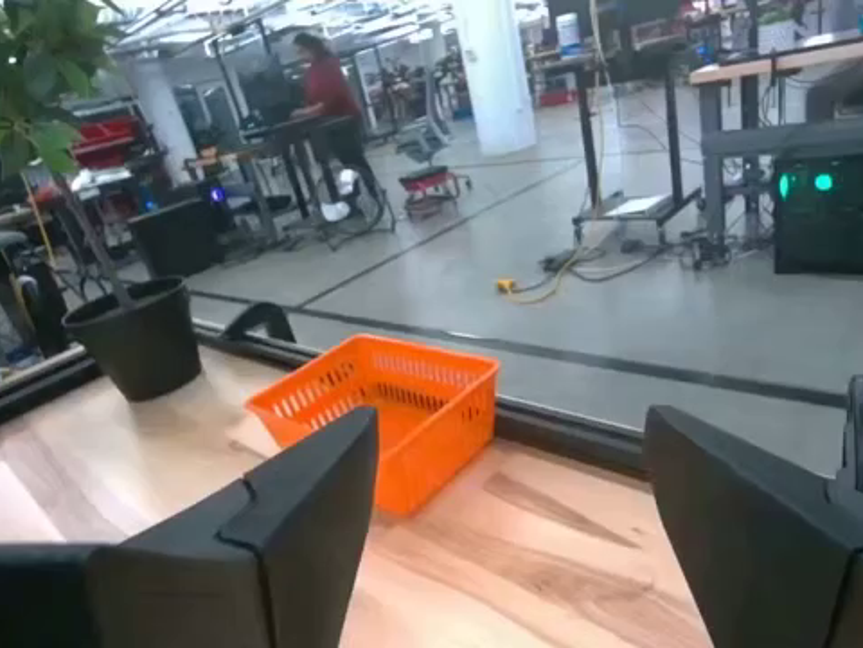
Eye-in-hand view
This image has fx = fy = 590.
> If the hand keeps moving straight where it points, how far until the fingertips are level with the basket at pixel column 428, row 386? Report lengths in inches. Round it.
Around 11 inches forward.
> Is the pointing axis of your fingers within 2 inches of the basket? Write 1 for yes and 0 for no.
0
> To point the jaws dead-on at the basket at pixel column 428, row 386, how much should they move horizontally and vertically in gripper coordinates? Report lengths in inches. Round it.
It's 1 inch left and 5 inches down.
